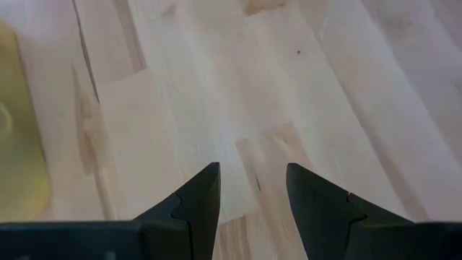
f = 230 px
the yellow bin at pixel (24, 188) horizontal side vs hand:
Left
Up/down (gripper camera) from the tool axis to the yellow bin:
Down
remaining stroke from fingertips to the yellow bin:
3.0 centimetres
